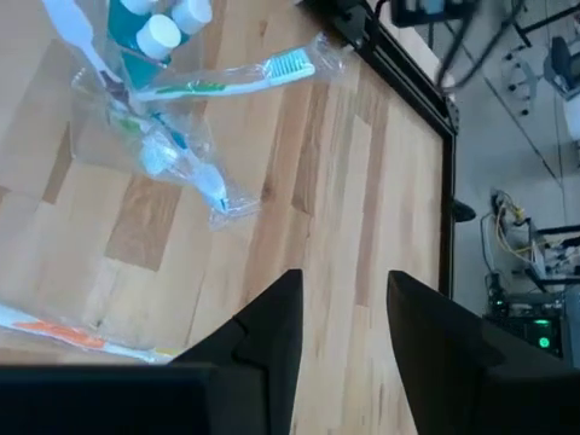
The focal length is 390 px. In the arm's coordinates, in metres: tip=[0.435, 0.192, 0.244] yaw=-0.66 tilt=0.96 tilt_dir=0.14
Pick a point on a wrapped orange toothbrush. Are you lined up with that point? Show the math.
Wrapped orange toothbrush: at (30, 325)
Where the gripper would land if lowered vertically: (76, 309)
Gap right in the image ≈ -0.026 m
Gap up in the image ≈ -0.012 m
Image right, in the arm's axes = (cos(yaw), sin(yaw)) = (cos(-0.66), sin(-0.66)) = (0.790, -0.613)
Image up, in the arm's axes = (-sin(yaw), cos(yaw)) = (0.613, 0.790)
Move = gap right × image right + gap up × image up = -0.026 × (0.790, -0.613) + (-0.012) × (0.613, 0.790) = (-0.028, 0.006) m
Goal = tip + move = (0.435, 0.192) + (-0.028, 0.006) = (0.407, 0.198) m
Length of the move = √((-0.028)² + 0.006²) = 0.029 m
Lined up (within 0.02 m)? 0.029 ≥ 0.02, so no
